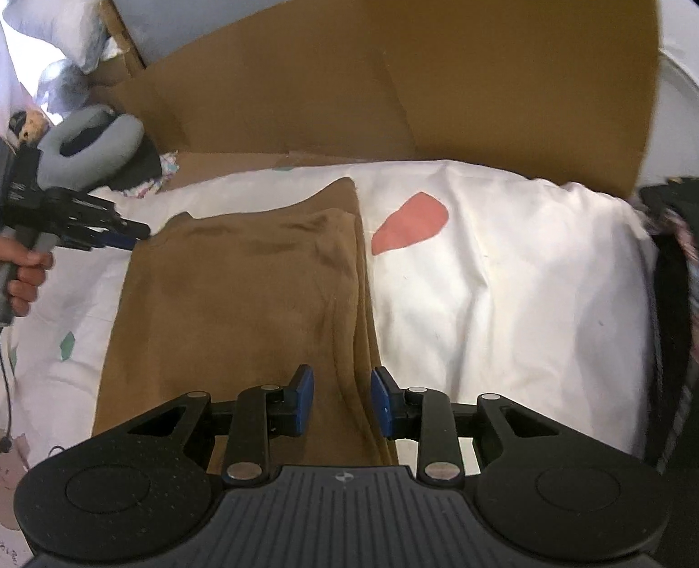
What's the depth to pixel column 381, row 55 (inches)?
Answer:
That's 10.7 in.
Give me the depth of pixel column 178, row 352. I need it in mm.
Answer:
I'd estimate 195 mm.
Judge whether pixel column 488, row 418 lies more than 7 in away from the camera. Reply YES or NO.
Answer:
NO
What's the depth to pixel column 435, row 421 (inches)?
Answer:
3.0 in.
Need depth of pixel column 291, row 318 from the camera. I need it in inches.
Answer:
I'd estimate 7.8 in.
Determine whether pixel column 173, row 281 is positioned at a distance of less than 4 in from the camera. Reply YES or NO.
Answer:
NO
